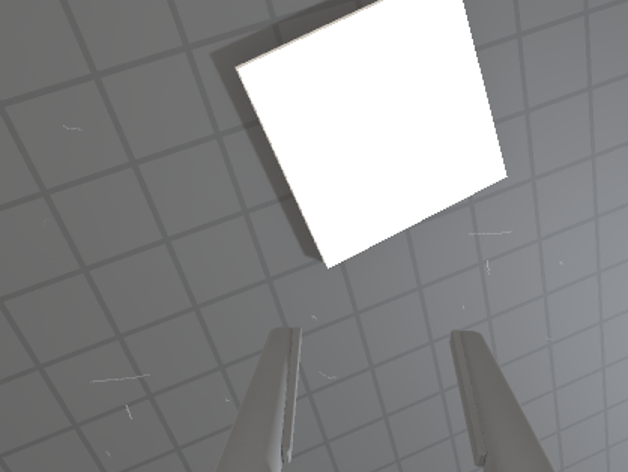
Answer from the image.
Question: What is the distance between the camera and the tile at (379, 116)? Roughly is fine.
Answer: Roughly 0.23m.

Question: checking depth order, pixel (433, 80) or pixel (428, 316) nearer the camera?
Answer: Pixel (433, 80) is closer to the camera.

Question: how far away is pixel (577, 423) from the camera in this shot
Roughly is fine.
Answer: The camera is 0.34m from pixel (577, 423).

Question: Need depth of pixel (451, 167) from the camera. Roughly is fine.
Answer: It's 0.25m away.

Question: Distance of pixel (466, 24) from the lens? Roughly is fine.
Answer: About 0.23m from the camera.

